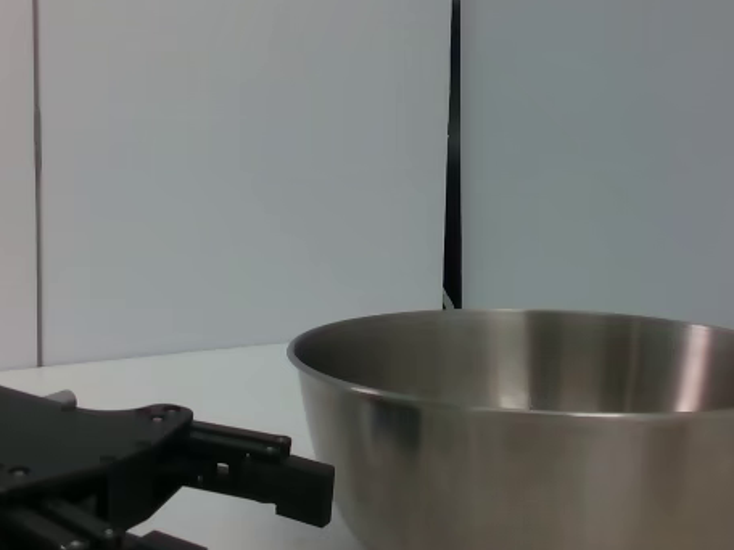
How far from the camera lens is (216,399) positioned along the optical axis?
0.72 m

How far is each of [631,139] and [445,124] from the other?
0.801 ft

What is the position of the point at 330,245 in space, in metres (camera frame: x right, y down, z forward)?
(-0.036, -0.029, 0.959)

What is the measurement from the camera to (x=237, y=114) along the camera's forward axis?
88.3 cm

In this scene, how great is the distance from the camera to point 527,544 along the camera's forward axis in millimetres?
338

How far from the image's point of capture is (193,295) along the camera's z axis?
89.2 cm

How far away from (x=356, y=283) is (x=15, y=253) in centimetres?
32.8

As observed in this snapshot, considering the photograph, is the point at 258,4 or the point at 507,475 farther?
the point at 258,4

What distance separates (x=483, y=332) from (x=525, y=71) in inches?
18.55

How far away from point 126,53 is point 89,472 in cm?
60.6

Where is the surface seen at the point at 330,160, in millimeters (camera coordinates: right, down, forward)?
(-35, -112, 943)

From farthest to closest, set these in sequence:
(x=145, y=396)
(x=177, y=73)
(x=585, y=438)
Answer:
(x=177, y=73) > (x=145, y=396) > (x=585, y=438)

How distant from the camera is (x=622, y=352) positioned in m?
0.49

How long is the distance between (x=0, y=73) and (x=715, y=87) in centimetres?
55.6

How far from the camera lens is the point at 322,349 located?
18.36 inches

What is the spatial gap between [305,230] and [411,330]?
1.455 ft

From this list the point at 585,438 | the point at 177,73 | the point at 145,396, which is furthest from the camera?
the point at 177,73

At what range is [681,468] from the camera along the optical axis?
32.5 centimetres

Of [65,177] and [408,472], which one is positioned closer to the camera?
[408,472]

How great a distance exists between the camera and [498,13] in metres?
0.95

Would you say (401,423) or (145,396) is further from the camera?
(145,396)

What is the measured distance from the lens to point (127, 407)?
69.2 cm

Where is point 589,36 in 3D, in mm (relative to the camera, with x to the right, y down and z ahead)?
(196, -210, 846)
